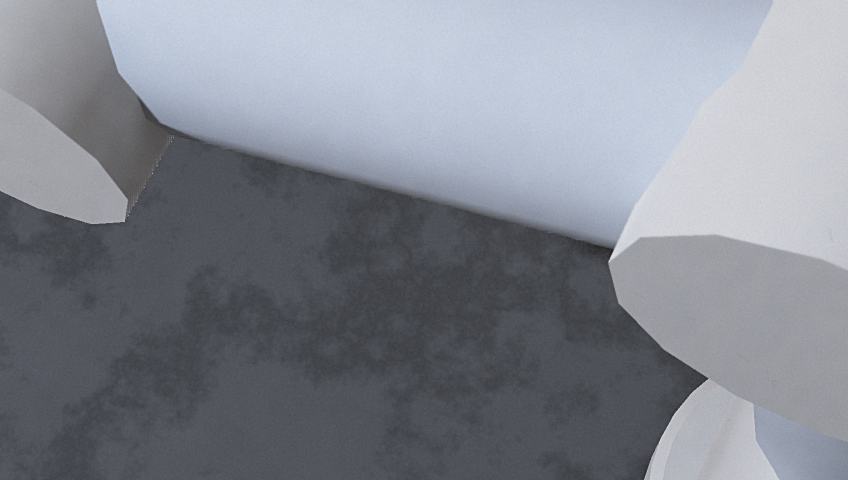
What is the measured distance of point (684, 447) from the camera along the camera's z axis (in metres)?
0.574

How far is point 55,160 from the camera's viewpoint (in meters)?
0.387

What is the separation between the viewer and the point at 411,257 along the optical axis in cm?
63.6

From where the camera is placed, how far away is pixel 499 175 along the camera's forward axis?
1.123 feet

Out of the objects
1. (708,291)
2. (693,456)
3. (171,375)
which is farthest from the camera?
(171,375)

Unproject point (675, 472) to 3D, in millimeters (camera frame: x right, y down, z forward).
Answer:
(83, 77, 571)

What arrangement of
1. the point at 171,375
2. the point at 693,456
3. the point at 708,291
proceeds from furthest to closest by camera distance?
1. the point at 171,375
2. the point at 693,456
3. the point at 708,291

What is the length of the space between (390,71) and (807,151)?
0.089 metres

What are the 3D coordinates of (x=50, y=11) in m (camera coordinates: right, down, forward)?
(-0.079, -0.048, 0.364)

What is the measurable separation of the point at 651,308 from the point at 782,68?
2.27 inches

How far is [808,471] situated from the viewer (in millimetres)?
433

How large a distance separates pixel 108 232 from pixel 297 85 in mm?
303

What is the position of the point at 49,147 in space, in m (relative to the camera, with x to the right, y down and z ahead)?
(-0.083, -0.020, 0.380)

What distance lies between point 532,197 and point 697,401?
25.5 cm

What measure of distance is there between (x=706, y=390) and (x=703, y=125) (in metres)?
0.282

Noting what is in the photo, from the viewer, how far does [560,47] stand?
12.90 inches

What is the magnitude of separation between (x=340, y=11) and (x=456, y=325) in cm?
29.2

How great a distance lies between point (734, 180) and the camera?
0.973 feet

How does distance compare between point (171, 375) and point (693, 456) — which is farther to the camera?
point (171, 375)

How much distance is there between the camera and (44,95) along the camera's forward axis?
0.362 m

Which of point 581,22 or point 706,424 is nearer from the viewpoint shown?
point 581,22

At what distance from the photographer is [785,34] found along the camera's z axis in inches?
12.19
